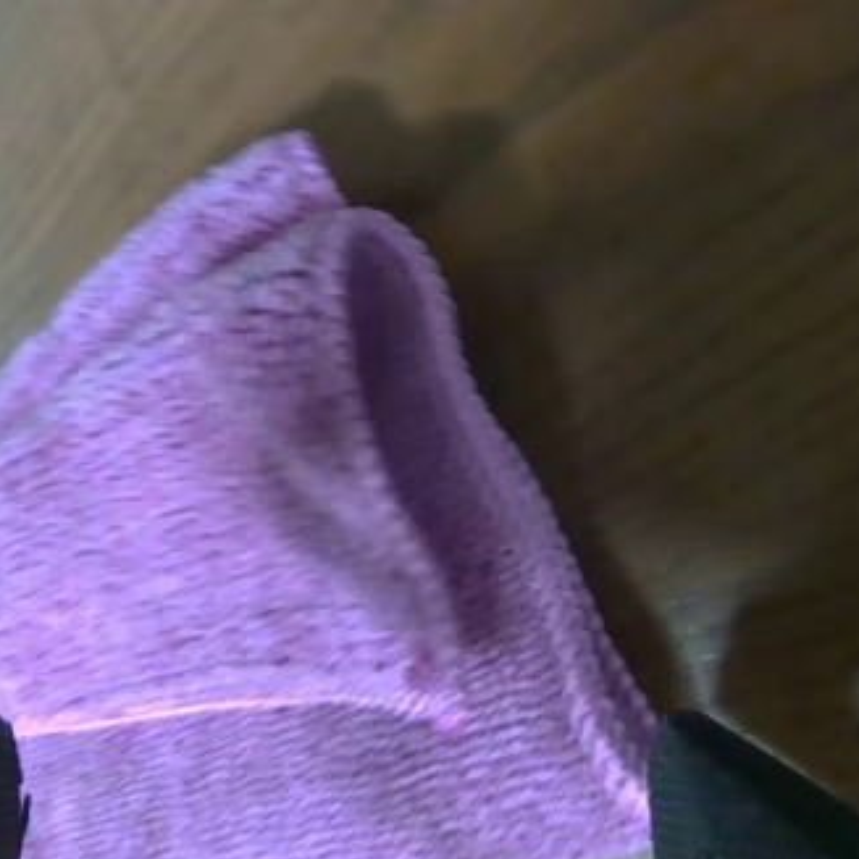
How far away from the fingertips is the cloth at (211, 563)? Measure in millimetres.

Roughly 45 millimetres.

